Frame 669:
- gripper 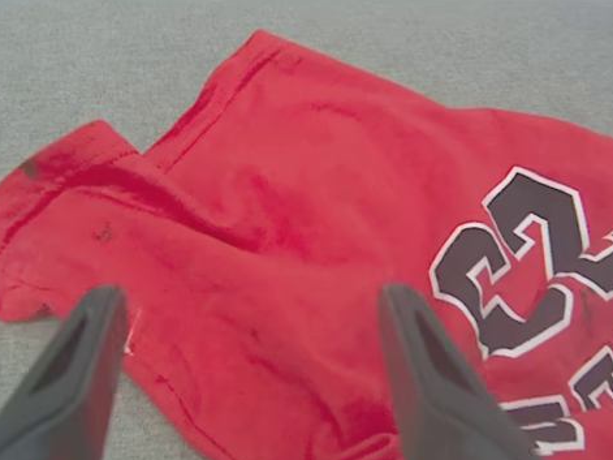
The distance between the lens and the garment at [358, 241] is 25 cm.
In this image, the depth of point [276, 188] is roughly 27 cm.
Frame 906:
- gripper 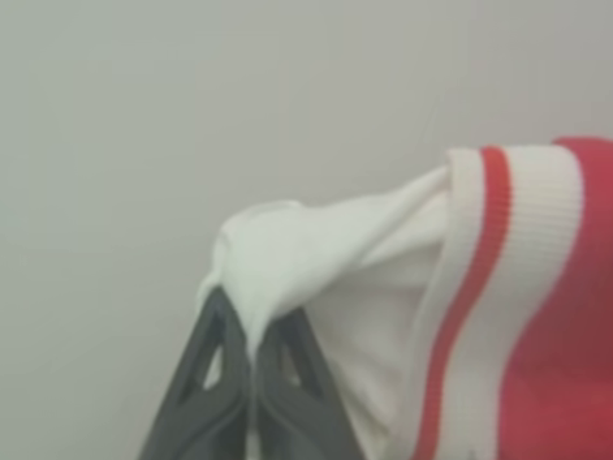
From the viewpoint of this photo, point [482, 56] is 32 cm away.
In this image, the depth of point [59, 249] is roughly 32 cm.
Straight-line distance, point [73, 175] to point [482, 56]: 21 cm.
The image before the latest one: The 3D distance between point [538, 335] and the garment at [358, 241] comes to 7 cm.
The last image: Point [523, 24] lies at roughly 32 cm from the camera.
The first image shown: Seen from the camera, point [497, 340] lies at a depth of 23 cm.
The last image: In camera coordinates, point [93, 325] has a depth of 33 cm.
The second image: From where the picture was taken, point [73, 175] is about 31 cm away.
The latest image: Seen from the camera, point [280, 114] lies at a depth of 31 cm.
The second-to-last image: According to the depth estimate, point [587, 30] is 47 cm from the camera.
